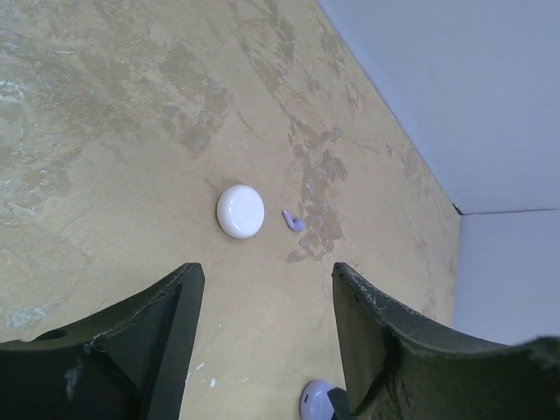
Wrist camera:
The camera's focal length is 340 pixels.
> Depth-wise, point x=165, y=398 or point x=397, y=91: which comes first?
point x=165, y=398
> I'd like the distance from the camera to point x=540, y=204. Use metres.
0.778
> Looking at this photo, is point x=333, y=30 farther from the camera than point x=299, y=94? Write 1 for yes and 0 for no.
1
